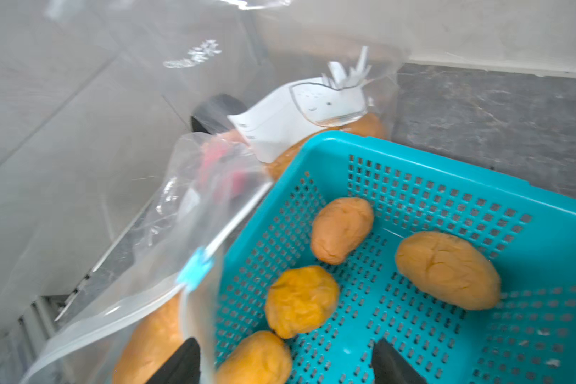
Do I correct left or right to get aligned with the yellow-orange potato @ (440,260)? right
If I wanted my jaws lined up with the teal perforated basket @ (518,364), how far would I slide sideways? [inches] 6.8 inches right
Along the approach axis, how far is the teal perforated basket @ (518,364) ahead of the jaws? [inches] about 2.1 inches
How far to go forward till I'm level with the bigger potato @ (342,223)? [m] about 0.178 metres
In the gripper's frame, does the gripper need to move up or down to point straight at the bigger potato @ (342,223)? down
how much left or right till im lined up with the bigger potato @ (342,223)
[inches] 2.3 inches right
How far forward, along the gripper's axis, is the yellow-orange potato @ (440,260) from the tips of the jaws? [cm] about 12.1 centimetres
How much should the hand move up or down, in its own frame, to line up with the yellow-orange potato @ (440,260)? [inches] 2.0 inches down
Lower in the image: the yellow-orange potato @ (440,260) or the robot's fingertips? the robot's fingertips
